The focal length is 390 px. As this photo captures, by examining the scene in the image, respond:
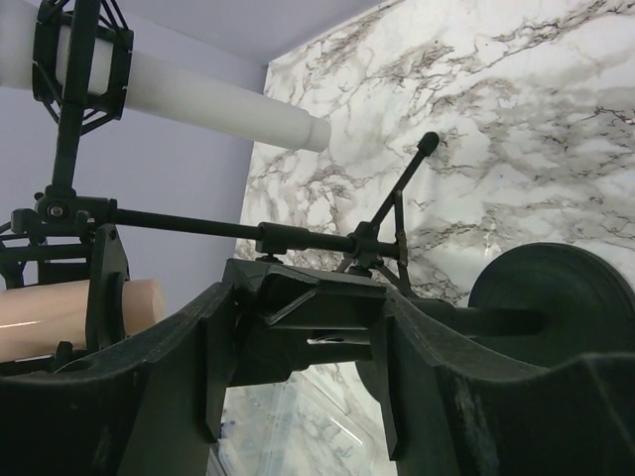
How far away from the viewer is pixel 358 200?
452 millimetres

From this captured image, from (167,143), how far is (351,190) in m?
0.41

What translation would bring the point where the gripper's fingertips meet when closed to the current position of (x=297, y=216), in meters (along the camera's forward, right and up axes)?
(0.415, -0.027, 0.053)

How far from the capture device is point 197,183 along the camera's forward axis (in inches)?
29.02

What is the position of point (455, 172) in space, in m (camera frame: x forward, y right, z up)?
(0.344, 0.120, 0.060)

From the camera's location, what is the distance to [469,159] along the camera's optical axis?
33.4cm

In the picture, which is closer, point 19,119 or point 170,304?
point 19,119

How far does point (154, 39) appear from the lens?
0.66 meters

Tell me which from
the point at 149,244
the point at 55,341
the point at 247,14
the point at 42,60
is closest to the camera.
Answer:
the point at 55,341

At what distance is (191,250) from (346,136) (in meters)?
0.41

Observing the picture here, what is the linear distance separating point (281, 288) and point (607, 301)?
210 mm

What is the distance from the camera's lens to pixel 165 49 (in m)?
0.67

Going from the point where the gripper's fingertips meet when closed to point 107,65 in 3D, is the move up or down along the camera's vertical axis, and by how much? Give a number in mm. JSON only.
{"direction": "up", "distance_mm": 111}

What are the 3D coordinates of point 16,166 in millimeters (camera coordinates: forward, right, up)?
(594, -469, 114)

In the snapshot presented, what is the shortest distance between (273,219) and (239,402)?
0.967 ft

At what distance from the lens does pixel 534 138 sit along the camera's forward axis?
0.946 feet

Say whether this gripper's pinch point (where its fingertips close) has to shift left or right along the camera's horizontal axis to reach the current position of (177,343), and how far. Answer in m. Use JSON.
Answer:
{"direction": "left", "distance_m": 0.026}

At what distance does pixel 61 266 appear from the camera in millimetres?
202

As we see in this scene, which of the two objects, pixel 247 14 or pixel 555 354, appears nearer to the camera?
pixel 555 354

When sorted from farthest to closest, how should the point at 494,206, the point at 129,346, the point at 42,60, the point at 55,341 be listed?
1. the point at 494,206
2. the point at 42,60
3. the point at 55,341
4. the point at 129,346

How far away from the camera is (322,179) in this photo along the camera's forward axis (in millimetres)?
519

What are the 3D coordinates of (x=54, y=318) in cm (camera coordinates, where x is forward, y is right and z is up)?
(16.7, -11.6, -3.4)

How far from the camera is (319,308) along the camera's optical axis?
115 millimetres

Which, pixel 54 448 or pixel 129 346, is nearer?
pixel 54 448

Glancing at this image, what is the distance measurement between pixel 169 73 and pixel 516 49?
26.5cm

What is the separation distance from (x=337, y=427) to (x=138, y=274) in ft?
1.54

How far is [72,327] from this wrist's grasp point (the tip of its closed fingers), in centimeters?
10.5
